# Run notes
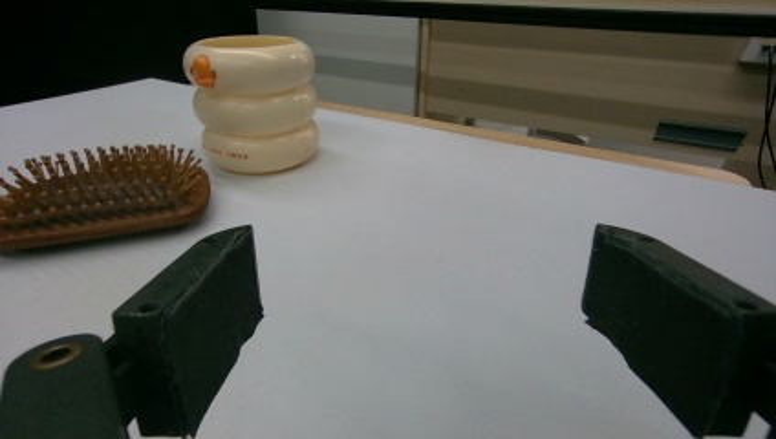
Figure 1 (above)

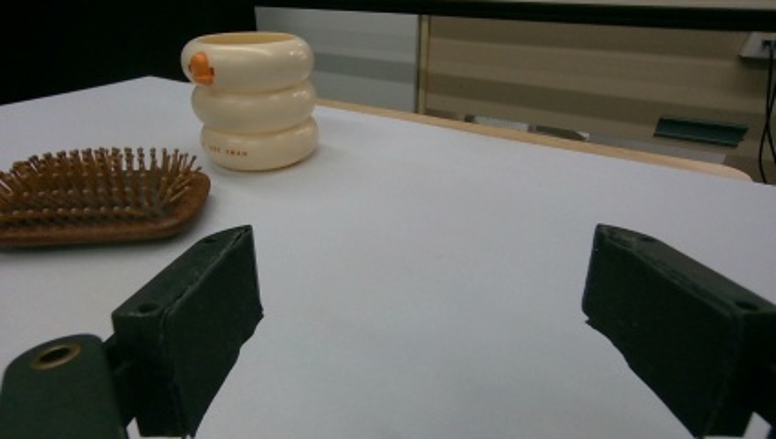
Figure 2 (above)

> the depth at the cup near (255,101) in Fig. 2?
About 0.303 meters.
